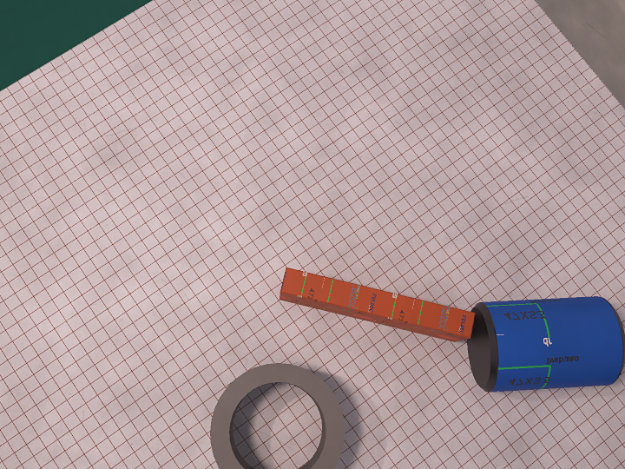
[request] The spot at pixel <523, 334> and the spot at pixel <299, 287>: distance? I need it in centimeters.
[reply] About 18 centimeters
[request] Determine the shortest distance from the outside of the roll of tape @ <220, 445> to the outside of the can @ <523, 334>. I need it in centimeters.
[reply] About 12 centimeters
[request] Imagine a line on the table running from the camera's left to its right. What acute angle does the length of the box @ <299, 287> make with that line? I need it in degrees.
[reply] About 13 degrees
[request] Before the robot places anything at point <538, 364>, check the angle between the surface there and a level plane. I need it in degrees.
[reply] About 28 degrees
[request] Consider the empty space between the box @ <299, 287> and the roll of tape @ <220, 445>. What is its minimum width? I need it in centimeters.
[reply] About 5 centimeters
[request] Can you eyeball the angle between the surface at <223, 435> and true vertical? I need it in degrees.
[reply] About 90 degrees
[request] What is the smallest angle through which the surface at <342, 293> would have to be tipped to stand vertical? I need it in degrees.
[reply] About 90 degrees
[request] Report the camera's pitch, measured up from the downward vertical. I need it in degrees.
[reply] About 12 degrees
